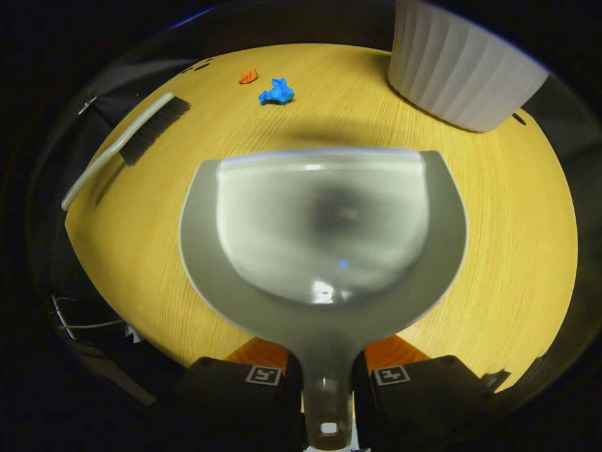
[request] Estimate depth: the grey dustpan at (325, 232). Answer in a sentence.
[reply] The camera is separated from the grey dustpan at (325, 232) by 0.16 meters.
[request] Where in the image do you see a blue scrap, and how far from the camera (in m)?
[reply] (276, 93), 0.20 meters
